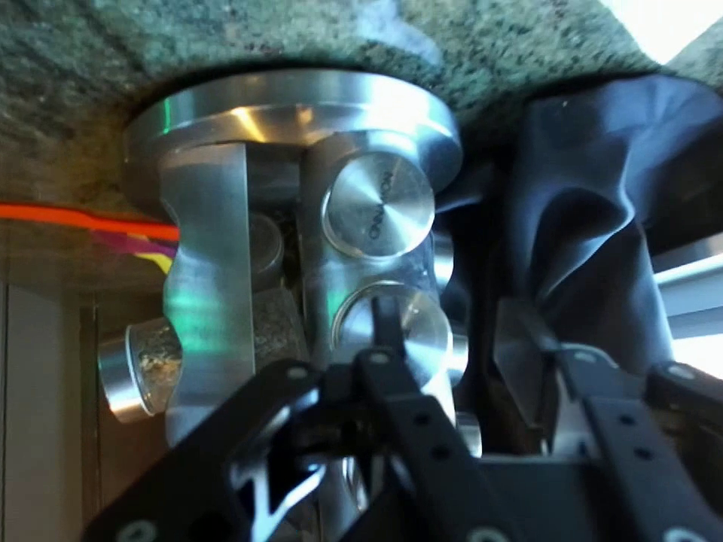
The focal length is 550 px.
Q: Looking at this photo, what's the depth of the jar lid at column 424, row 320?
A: 23.3 centimeters
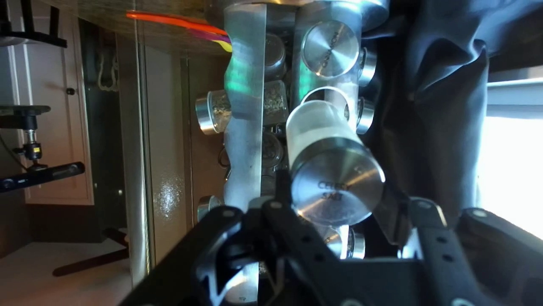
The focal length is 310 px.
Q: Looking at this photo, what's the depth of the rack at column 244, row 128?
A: 30.3 centimeters
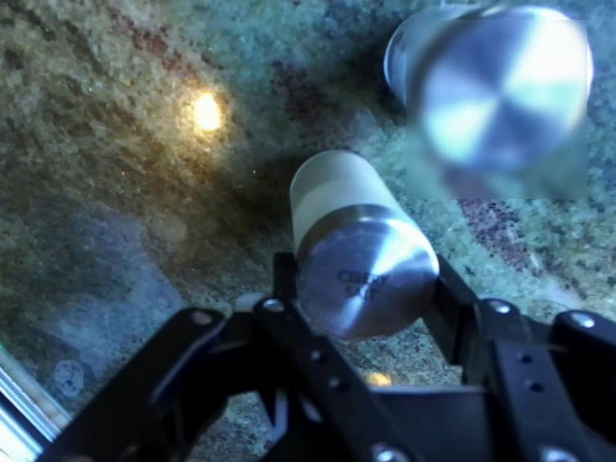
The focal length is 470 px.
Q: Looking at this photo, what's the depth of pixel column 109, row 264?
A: 26.5 centimeters
